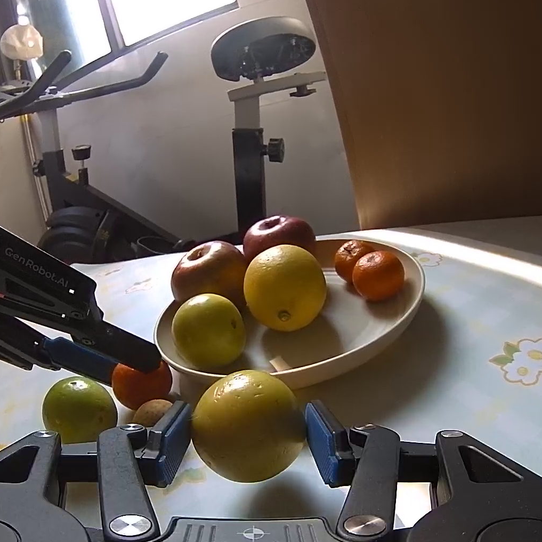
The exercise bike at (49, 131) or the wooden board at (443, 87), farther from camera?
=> The exercise bike is further.
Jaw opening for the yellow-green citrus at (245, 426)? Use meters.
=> Best guess: 0.038 meters.
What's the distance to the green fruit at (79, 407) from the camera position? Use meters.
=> 0.206 meters from the camera.
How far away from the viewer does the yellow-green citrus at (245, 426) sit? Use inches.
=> Around 4.8 inches.
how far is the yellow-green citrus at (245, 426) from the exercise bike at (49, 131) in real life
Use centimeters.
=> Roughly 112.9 centimeters in a straight line.
